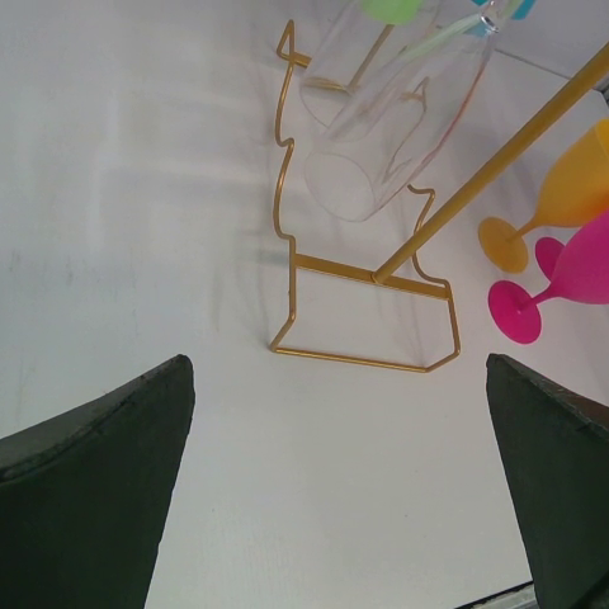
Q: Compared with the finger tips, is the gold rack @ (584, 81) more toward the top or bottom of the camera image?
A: top
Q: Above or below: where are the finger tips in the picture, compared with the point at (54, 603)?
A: above
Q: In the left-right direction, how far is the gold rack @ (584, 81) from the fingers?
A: 11.5 centimetres right
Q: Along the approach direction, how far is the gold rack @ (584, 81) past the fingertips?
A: 14.7 centimetres
